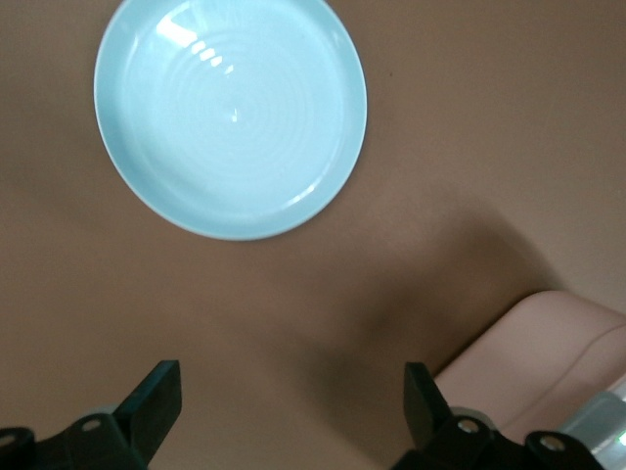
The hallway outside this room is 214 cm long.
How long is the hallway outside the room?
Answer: The hallway is 214 cm long.
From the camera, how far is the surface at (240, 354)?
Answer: 331 mm
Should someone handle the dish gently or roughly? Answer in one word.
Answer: Gently
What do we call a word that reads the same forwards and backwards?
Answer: A word that reads the same in both directions is called a palindrome.
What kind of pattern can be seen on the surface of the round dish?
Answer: It has faint concentric rings around its center.
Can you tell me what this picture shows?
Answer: A shiny light-blue plate lies on a brown surface, with two black gripper fingers at the bottom and a smooth pinkish object in the lower right corner.
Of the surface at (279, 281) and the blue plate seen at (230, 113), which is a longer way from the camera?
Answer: the surface at (279, 281)
